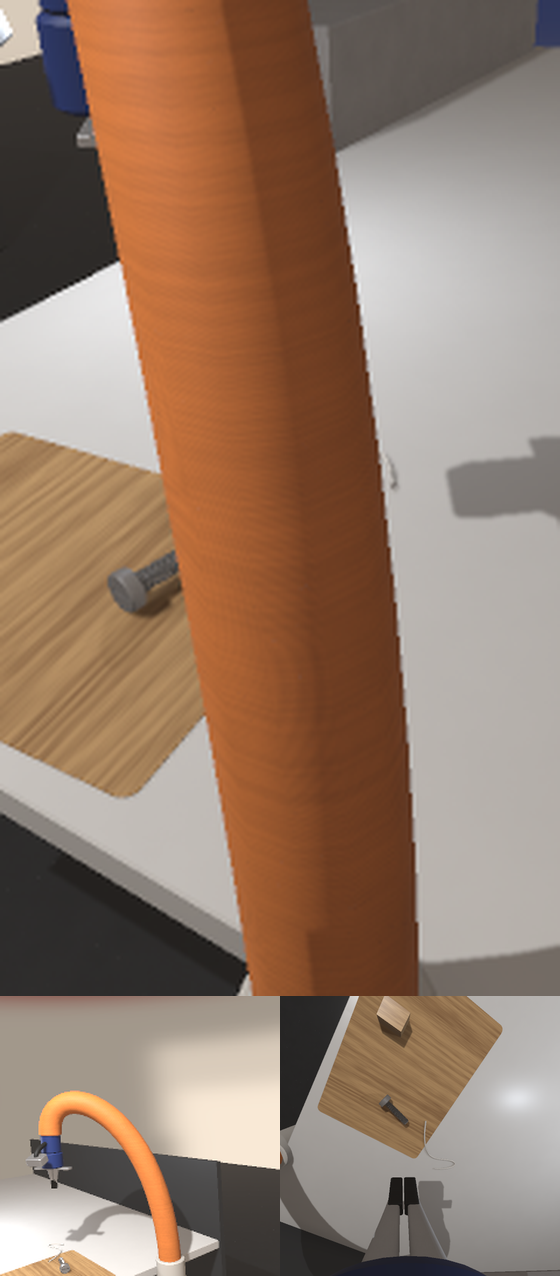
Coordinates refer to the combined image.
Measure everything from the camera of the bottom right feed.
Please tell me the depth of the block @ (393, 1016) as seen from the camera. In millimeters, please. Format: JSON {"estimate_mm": 251}
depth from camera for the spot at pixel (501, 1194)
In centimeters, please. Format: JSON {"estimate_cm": 48.4}
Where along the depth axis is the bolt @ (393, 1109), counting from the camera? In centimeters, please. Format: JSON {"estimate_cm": 32.0}
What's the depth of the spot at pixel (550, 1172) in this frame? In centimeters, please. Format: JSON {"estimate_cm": 47.6}
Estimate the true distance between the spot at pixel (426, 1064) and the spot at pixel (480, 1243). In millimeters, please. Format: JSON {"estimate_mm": 645}
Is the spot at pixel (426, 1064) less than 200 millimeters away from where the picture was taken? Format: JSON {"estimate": false}
